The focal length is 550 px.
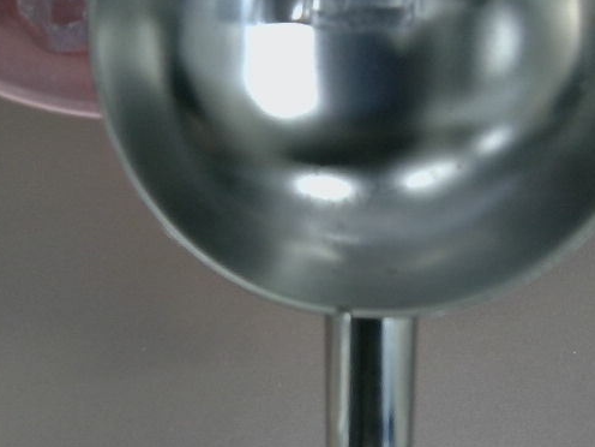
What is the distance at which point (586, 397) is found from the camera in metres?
0.243

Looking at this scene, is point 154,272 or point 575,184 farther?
point 154,272

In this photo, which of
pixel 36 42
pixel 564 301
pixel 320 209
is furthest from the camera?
pixel 564 301

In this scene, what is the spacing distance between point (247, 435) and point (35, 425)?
0.320ft

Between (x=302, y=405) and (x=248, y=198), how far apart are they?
158 millimetres

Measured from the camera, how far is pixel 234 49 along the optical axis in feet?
0.381

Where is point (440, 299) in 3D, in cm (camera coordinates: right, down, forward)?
(2.9, 1.5, 10.9)

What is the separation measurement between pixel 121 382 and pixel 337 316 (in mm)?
178

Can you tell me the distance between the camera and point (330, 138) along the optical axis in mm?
117

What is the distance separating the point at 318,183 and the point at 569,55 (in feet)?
0.203

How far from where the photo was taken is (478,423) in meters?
0.246

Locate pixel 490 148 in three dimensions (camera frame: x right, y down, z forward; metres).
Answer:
(0.041, -0.016, 0.119)

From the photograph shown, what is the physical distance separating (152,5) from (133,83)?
1.6cm

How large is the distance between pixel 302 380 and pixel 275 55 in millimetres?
167

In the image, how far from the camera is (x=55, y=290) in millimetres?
245

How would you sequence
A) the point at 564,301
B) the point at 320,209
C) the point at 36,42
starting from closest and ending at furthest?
the point at 320,209 → the point at 36,42 → the point at 564,301

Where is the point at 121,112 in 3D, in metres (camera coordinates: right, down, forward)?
(-0.036, -0.023, 0.116)

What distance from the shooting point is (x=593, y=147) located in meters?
0.125

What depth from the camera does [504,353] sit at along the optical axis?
0.792 ft

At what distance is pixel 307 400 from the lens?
247mm

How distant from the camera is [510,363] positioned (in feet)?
0.794

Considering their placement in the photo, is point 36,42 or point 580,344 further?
point 580,344

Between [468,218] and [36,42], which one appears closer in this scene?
[468,218]
